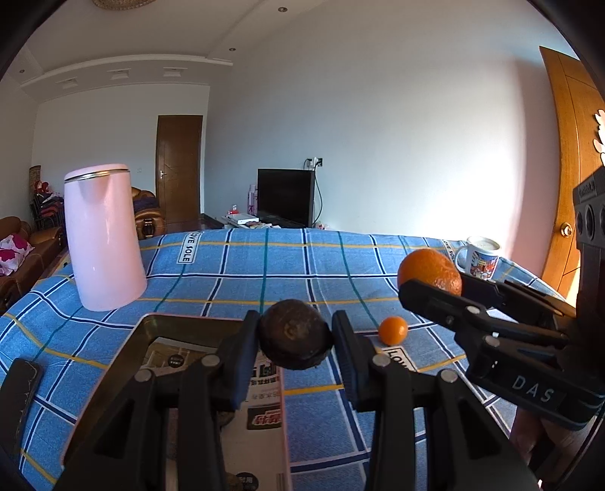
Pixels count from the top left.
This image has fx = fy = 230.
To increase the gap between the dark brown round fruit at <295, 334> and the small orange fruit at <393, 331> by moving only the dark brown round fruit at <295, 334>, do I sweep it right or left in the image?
left
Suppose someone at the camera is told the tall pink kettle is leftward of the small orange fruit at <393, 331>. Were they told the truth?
yes
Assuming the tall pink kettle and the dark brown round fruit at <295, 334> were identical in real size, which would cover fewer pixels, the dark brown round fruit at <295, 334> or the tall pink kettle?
the tall pink kettle
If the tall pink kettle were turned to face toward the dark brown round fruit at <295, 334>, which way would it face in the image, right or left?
right
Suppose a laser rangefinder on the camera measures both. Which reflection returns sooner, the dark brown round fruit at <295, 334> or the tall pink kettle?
the dark brown round fruit
